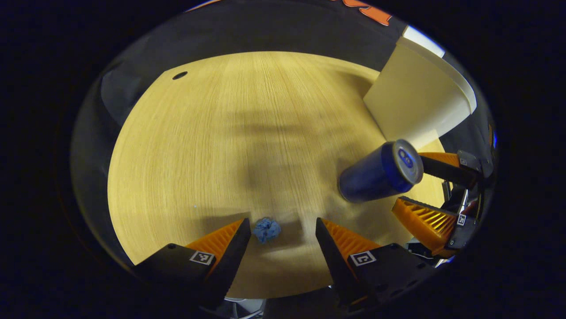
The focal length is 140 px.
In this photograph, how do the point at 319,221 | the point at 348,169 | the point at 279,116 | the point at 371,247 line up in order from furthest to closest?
1. the point at 279,116
2. the point at 348,169
3. the point at 319,221
4. the point at 371,247

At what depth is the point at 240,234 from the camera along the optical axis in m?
0.111

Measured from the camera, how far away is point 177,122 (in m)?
0.188

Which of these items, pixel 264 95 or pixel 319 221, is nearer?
pixel 319 221

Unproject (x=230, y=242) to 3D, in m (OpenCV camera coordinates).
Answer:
(-0.042, 0.072, 0.092)

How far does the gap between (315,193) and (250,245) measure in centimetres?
11.1

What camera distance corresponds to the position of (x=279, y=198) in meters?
0.167

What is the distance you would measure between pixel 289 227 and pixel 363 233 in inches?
4.47

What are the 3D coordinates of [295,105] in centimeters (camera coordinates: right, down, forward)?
(2.3, -11.7, 23.2)

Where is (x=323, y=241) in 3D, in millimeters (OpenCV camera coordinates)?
(37, 80, 106)

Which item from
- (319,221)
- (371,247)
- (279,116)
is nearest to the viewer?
(371,247)

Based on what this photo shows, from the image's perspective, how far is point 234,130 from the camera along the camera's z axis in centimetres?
19.6

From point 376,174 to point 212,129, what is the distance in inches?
8.82

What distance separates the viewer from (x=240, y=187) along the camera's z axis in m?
0.166

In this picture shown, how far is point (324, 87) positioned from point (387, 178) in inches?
10.65

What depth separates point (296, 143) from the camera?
0.201 m

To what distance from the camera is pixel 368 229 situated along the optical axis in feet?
0.533

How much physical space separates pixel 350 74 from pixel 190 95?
46.6 centimetres

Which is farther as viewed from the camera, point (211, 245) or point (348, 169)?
point (348, 169)

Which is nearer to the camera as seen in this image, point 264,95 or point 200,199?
point 200,199

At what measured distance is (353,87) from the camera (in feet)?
0.986

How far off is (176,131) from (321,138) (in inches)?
9.39

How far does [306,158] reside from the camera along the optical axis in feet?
0.633
